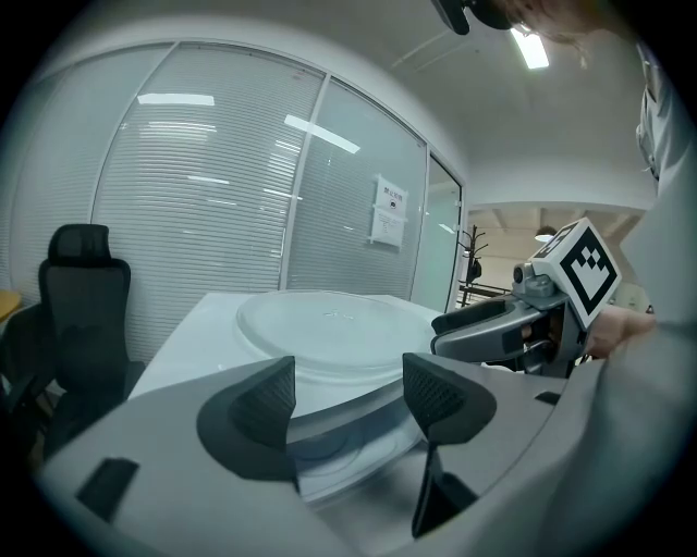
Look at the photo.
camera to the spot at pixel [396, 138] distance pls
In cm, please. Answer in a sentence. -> The scene depth at the spot at pixel [396, 138] is 103.7 cm.
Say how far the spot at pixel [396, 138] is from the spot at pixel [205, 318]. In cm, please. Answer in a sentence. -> A straight line from the spot at pixel [396, 138] to the spot at pixel [205, 318] would be 154.6 cm long.
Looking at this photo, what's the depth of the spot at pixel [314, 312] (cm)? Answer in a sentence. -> The range from the camera to the spot at pixel [314, 312] is 24.3 cm.
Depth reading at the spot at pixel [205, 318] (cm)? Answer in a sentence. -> From where the picture was taken, the spot at pixel [205, 318] is about 15.2 cm away.
